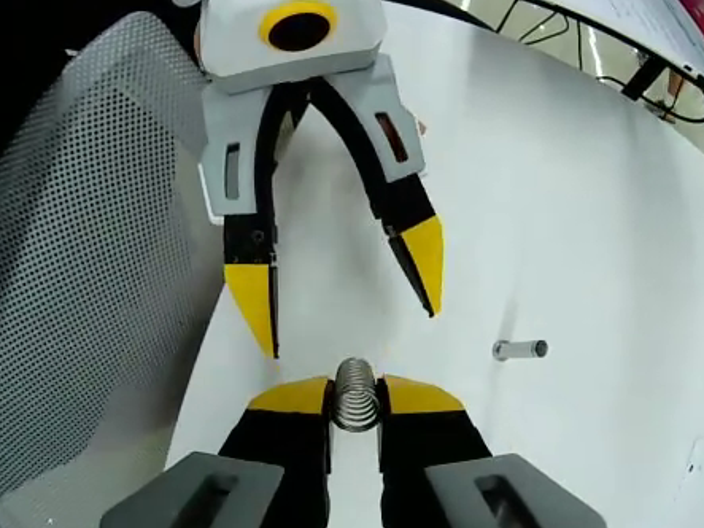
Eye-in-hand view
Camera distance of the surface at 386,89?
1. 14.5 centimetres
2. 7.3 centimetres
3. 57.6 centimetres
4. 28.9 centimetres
1
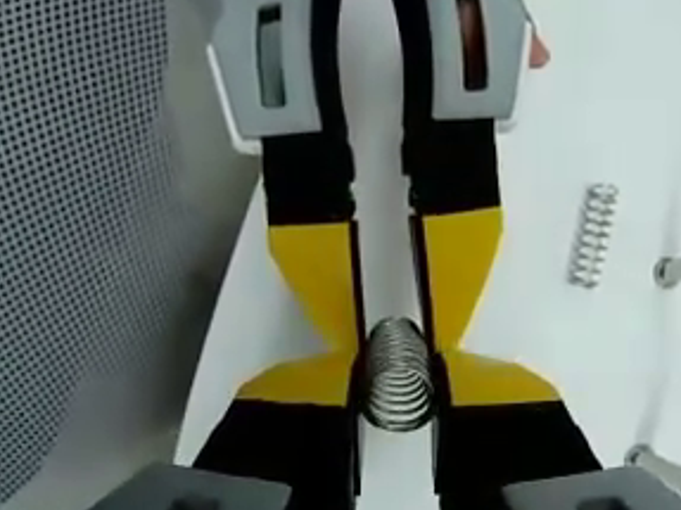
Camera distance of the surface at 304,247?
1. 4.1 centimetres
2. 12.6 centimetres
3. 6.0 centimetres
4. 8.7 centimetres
2
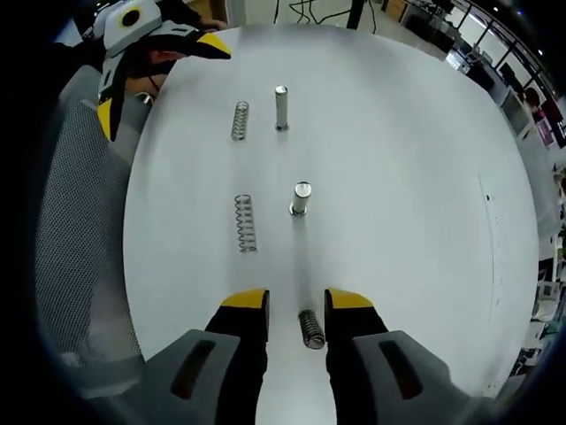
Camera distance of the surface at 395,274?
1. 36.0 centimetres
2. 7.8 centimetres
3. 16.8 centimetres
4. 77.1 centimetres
3
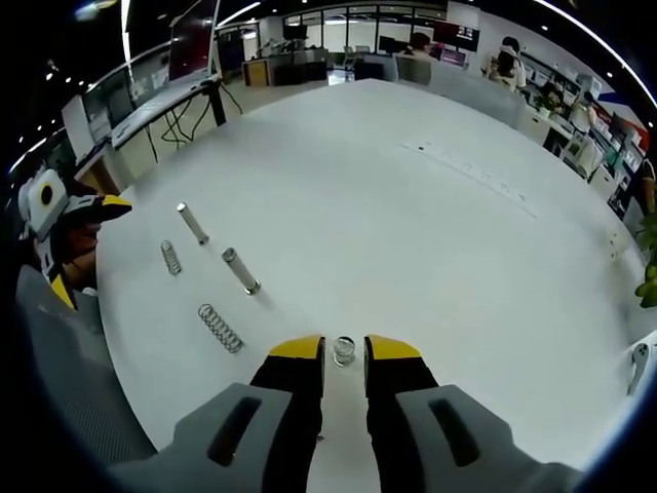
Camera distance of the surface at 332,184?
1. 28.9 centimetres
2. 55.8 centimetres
1
